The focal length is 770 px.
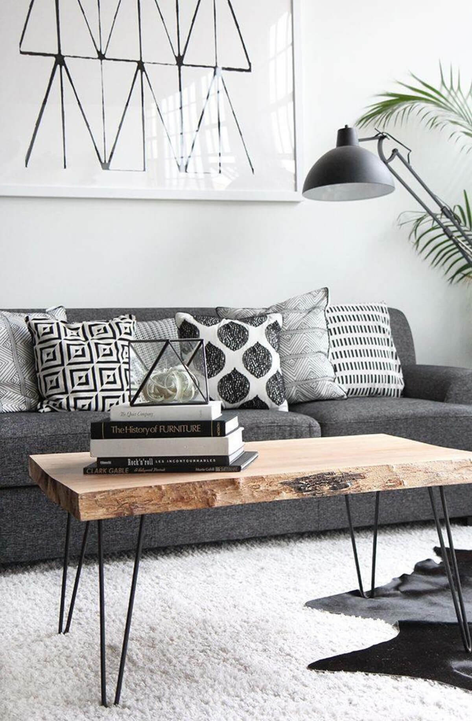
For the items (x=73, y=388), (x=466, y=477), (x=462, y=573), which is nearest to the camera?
(x=466, y=477)

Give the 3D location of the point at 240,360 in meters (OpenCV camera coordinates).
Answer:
(0.01, 0.00, 2.78)

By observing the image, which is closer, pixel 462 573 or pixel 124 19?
pixel 462 573

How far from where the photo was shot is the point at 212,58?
11.2ft

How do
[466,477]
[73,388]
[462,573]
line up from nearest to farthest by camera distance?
[466,477] → [462,573] → [73,388]

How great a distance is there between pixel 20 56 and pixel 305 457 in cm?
236

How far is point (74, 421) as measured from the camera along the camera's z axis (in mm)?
2355

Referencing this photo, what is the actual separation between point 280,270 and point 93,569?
1.78 m

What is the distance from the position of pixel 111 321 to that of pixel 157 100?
44.5 inches

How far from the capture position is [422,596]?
202 cm

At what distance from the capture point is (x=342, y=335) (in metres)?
3.20

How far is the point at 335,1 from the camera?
3.61 meters

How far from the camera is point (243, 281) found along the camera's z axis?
354cm

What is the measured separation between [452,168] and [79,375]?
2.22 metres

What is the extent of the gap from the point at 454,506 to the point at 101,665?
62.3 inches

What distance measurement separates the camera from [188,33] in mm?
3391

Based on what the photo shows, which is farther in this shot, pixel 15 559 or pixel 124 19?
pixel 124 19

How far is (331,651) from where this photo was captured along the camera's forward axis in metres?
1.68

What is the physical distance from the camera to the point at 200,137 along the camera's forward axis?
3.42 meters

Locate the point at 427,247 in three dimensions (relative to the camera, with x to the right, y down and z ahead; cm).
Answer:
(94, -55, 379)

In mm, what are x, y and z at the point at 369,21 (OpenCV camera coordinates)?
(628, -1602, 3648)

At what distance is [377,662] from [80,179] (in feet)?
7.79

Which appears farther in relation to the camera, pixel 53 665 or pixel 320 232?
pixel 320 232
